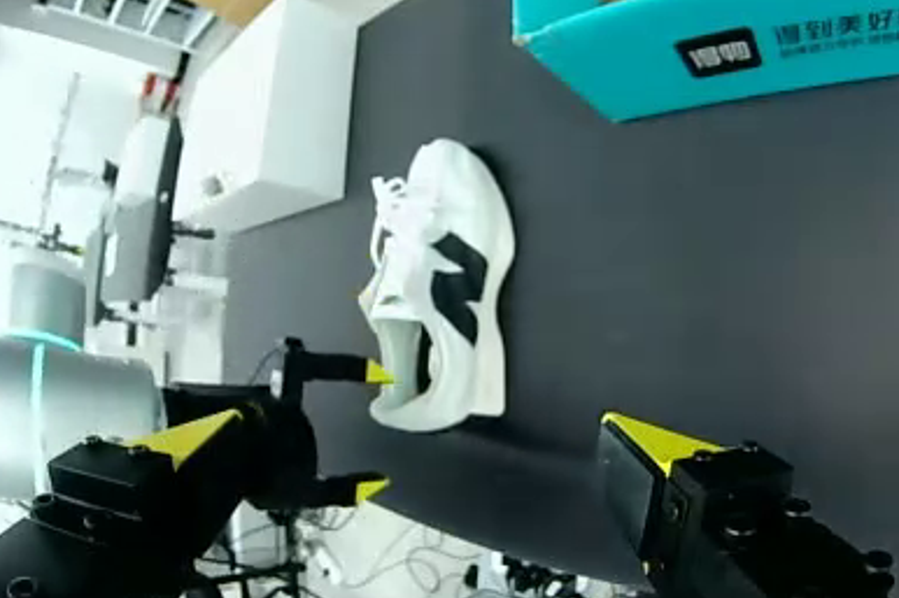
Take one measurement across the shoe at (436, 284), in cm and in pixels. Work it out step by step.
Actual size ~ 28.5 cm
Opposite edges: (427, 432), (445, 139)
Size in the image = sqrt((445 - 427)**2 + (432 - 139)**2) = 294 px
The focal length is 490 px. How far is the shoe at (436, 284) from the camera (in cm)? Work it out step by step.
Depth = focal length * actual size / size in the image = 490 * 28.5 / 294 = 47.5 cm
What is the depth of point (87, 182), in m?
3.170
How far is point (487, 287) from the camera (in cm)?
46.2
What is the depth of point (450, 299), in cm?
43.6
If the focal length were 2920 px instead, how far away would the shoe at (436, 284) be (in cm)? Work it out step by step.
Depth = focal length * actual size / size in the image = 2920 * 28.5 / 294 = 283.1 cm
